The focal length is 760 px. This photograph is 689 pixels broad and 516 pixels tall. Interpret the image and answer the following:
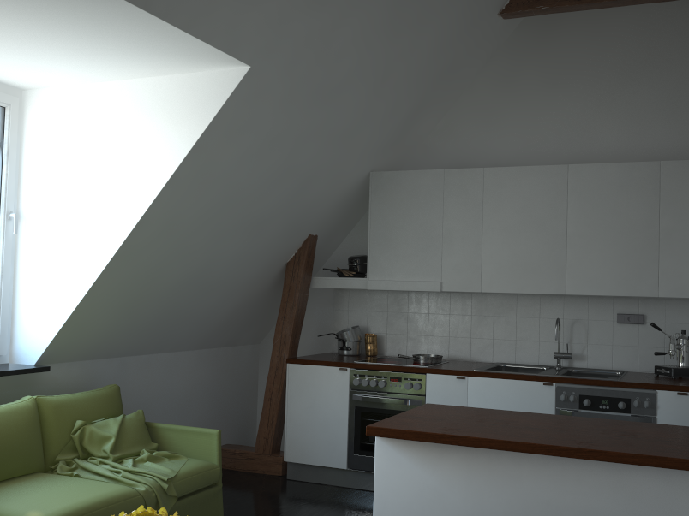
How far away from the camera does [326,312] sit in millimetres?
6469

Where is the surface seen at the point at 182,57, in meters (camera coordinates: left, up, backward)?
(0.81, 1.01, -3.86)

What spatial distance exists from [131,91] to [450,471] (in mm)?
2767

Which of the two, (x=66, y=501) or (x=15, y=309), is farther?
(x=15, y=309)

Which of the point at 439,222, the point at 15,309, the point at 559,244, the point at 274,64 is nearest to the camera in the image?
the point at 274,64

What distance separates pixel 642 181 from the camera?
5.00 meters

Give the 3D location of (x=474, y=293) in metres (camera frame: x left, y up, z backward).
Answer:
(-1.02, -0.28, -5.92)

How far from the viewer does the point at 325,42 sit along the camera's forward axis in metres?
4.28

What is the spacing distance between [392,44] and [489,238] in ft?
5.07

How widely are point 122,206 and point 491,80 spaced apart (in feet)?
10.3

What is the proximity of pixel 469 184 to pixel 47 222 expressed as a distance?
9.32ft

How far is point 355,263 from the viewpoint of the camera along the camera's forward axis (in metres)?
6.09

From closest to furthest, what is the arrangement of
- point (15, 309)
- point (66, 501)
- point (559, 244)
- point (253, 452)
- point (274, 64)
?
point (66, 501), point (274, 64), point (15, 309), point (559, 244), point (253, 452)

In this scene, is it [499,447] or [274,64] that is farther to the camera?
[274,64]

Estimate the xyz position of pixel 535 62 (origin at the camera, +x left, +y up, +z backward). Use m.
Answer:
(-1.47, 1.51, -5.81)

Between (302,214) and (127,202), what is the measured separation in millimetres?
1578

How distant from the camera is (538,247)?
527 centimetres

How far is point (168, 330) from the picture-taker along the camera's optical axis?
5361 mm

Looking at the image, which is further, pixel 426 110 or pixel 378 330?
pixel 378 330

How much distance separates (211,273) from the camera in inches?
205

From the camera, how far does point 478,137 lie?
5976 mm

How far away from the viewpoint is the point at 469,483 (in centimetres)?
280

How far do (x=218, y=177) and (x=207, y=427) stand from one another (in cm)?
242
